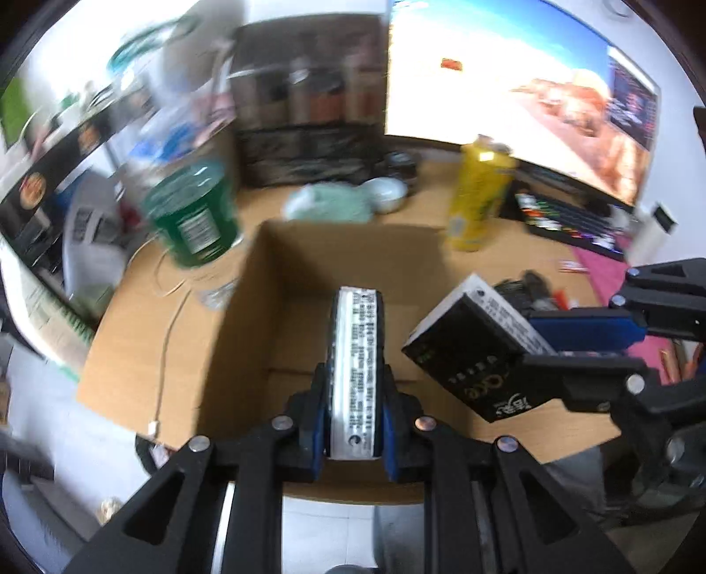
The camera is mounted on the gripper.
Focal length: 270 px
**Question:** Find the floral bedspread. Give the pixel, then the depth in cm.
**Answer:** I don't see any floral bedspread in this image.

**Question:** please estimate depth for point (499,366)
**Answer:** 8.5 centimeters

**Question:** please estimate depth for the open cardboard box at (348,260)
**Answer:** 25.2 centimeters

